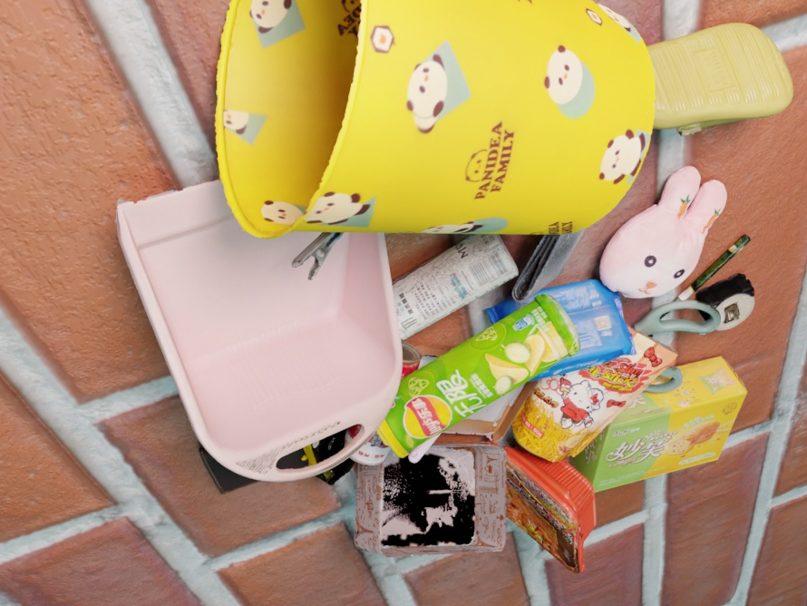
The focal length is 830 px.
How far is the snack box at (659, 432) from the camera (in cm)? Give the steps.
Opposite edges: (594, 491), (741, 381)
Actual size parallel to the image plane ≈ 25.1 cm
Size in the image = √((741 - 594)² + (491 - 381)²) = 184 px
Depth = focal length · actual size / size in the image = 830 · 25.1 / 184 = 113.2 cm
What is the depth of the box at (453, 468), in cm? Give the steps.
Opposite edges: (354, 468), (505, 468)
Actual size parallel to the image plane ≈ 18.2 cm
Size in the image = 505 - 354 = 151 px
Depth = focal length · actual size / size in the image = 830 · 18.2 / 151 = 100.0 cm
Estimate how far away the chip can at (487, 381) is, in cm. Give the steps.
Opposite edges: (378, 436), (567, 316)
Actual size parallel to the image plane ≈ 22.6 cm
Size in the image = √((567 - 378)² + (436 - 316)²) = 224 px
Depth = focal length · actual size / size in the image = 830 · 22.6 / 224 = 83.7 cm
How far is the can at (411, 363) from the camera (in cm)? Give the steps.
Opposite edges: (417, 349), (364, 465)
Actual size parallel to the image plane ≈ 13.8 cm
Size in the image = √((417 - 364)² + (465 - 349)²) = 128 px
Depth = focal length · actual size / size in the image = 830 · 13.8 / 128 = 89.5 cm
